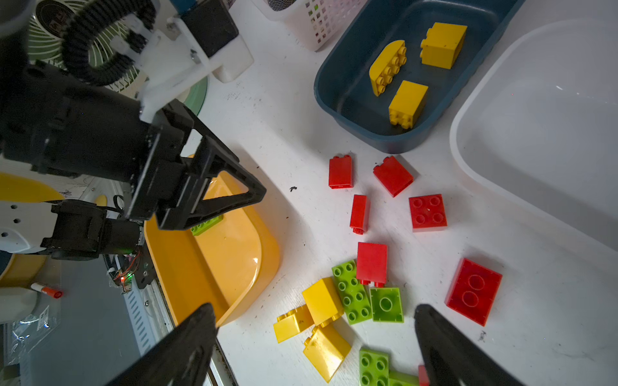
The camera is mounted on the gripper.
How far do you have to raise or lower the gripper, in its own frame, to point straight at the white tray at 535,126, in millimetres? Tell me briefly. You'd move 43 mm up.
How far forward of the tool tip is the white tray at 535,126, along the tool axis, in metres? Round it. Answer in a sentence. Along where the gripper points, the separation between its tips and the white tray at 535,126 is 0.18 m.
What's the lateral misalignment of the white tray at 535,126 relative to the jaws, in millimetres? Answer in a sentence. Measured left/right from the fingertips, the white tray at 535,126 sits 244 mm to the right.
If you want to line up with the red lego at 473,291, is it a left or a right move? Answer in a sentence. The red lego at 473,291 is positioned to the gripper's right.
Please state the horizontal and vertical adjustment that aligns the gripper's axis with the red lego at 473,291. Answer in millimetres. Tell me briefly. Shift 159 mm to the right and 88 mm down.
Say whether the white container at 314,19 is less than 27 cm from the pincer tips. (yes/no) No.
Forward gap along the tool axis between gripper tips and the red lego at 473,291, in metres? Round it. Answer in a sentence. In the pointing direction, the distance still to close between the jaws and the red lego at 473,291 is 0.09 m.
